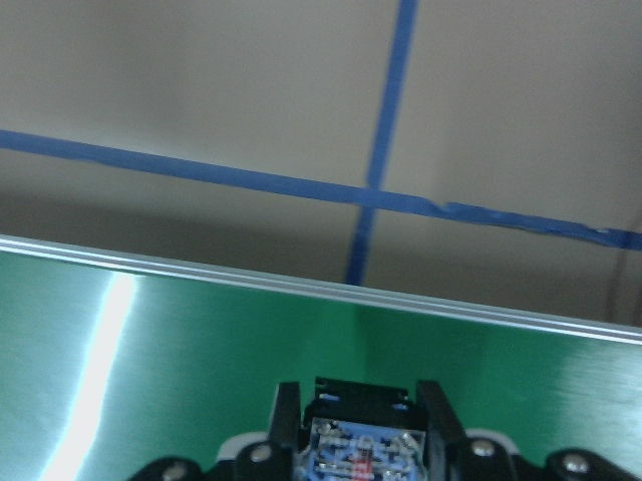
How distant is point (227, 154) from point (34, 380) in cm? Approx. 13.9 cm.
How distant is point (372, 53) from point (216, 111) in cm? Approx. 8.8 cm.
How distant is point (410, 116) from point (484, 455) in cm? Approx. 18.1 cm.
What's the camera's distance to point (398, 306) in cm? Approx. 19.3 cm.
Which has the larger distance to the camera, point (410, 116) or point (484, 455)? Point (410, 116).
